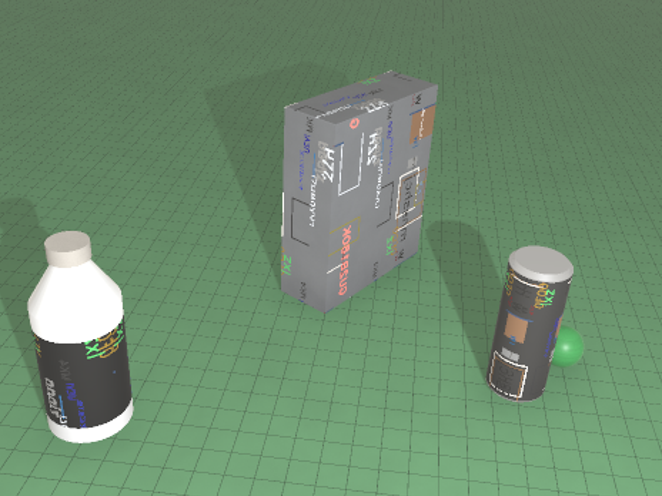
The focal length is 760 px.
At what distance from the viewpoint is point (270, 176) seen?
3.385 feet

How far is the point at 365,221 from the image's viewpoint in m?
0.760

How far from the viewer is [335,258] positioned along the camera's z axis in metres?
0.741

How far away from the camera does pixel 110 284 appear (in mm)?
573

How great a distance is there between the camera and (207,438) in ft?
2.012

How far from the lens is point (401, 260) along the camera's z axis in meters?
0.851

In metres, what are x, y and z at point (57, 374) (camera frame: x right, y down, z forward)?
(-0.199, 0.092, 0.570)

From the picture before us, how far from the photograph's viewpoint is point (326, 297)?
75.3cm

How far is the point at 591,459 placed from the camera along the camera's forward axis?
23.95 inches

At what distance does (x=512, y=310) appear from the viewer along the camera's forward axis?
0.620 m
